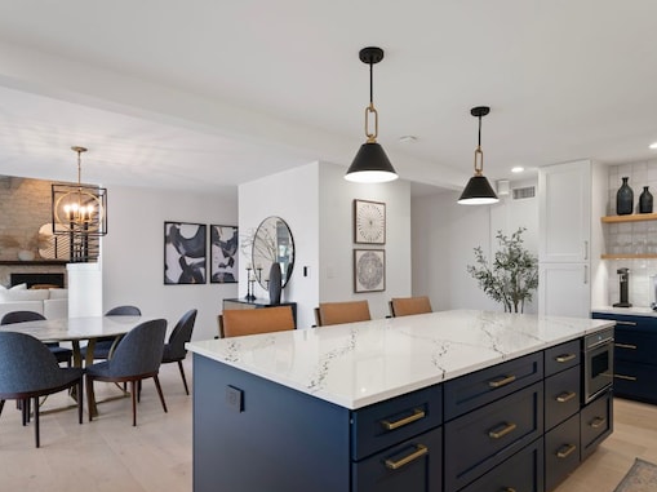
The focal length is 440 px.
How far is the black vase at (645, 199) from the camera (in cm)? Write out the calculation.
Edge pixels: (646, 185), (645, 213)
Real span: about 27.9 cm
Span in the image = sqrt((646 - 645)^2 + (213 - 185)^2) = 28 px
Distance from the camera = focal length * real span / span in the image = 440 * 27.9 / 28 = 438.4 cm
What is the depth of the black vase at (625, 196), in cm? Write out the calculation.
Edge pixels: (624, 176), (624, 215)
Real span: about 39.4 cm
Span in the image = 215 - 176 = 39 px
Distance from the camera = focal length * real span / span in the image = 440 * 39.4 / 39 = 444.5 cm
